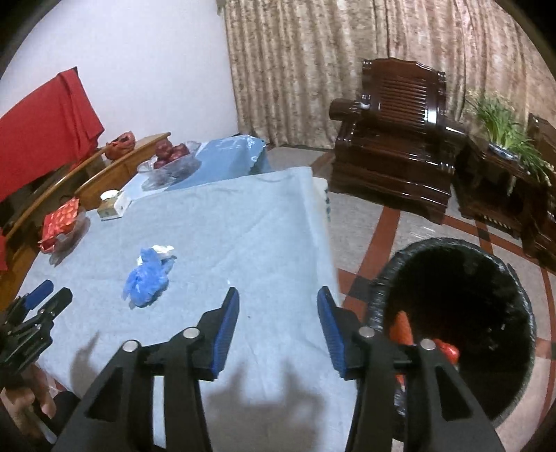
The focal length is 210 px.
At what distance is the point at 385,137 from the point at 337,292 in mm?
1484

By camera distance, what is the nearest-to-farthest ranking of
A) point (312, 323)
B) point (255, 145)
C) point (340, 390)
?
point (340, 390) → point (312, 323) → point (255, 145)

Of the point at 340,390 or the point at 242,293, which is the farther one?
the point at 242,293

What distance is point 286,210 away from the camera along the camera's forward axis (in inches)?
17.53

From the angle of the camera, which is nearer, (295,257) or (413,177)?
(295,257)

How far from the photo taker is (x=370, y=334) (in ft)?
0.240

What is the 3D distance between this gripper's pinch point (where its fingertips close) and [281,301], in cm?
17.4

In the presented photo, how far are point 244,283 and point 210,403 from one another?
0.623 ft

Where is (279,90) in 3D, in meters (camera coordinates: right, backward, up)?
(0.016, -1.908, 1.566)

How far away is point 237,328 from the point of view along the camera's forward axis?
0.271 meters

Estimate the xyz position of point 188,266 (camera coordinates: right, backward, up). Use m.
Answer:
(-0.168, -0.372, -0.055)

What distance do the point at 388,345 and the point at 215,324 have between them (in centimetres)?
7.0

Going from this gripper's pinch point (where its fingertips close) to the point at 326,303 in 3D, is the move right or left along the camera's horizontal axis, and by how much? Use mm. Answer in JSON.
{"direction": "right", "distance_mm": 23}

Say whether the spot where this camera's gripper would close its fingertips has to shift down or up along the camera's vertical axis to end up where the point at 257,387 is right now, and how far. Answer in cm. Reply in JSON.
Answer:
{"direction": "down", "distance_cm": 14.3}

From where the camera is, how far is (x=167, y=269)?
369 millimetres

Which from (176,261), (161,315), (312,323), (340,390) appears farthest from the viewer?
(176,261)

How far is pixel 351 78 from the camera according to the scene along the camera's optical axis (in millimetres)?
1463

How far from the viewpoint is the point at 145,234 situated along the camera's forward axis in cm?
47.4

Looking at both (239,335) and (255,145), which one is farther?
(255,145)

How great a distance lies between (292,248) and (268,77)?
2279 millimetres

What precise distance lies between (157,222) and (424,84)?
1.915m

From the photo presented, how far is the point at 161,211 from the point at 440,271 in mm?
683

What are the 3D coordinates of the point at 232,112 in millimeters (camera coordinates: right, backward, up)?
(-567, -2305, 1548)

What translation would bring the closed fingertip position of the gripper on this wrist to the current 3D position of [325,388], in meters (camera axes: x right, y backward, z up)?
(0.053, -0.064, -0.136)

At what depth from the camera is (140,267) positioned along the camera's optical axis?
0.305m

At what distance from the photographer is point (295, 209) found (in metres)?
0.430

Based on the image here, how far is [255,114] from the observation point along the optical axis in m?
2.242
